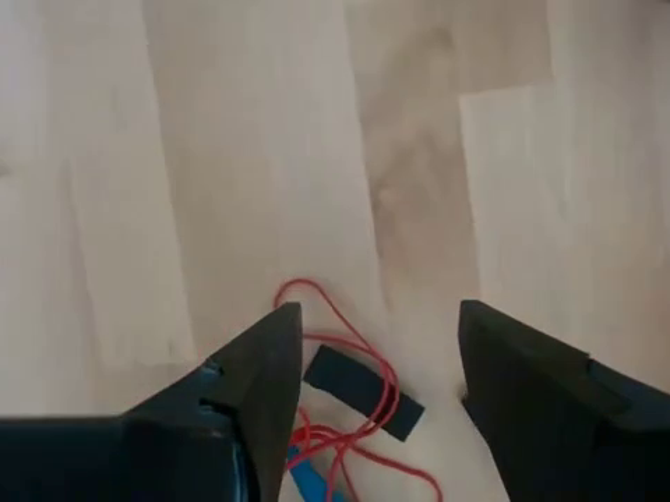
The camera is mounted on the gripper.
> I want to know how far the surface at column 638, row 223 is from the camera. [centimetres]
Estimated at 22.3 centimetres.
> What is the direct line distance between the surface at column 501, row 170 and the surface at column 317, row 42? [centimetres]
It's about 10.8 centimetres.
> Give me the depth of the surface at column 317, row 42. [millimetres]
Approximately 215 millimetres.
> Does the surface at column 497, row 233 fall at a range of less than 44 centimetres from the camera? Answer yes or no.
Yes
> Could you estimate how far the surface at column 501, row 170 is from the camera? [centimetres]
Maybe 22.1 centimetres.
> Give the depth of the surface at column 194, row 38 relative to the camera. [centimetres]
Depth: 21.3 centimetres.
